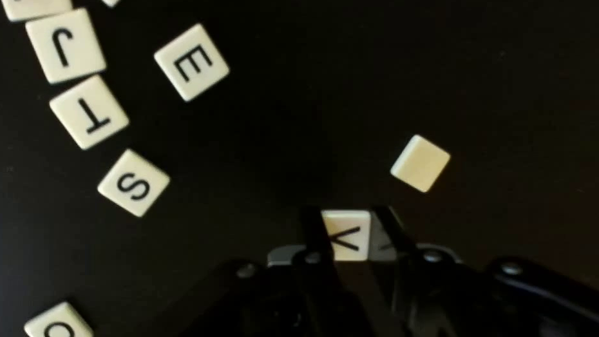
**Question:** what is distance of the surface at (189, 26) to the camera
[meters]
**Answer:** Its depth is about 0.157 meters.

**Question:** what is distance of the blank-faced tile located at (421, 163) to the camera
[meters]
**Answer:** Its depth is about 0.201 meters.

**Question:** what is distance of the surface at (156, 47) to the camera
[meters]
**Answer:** Its depth is about 0.156 meters.

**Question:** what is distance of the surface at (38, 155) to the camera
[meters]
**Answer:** Its depth is about 0.156 meters.

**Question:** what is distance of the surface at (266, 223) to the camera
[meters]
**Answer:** Its depth is about 0.191 meters.

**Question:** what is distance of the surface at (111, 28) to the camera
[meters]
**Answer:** Its depth is about 0.150 meters.

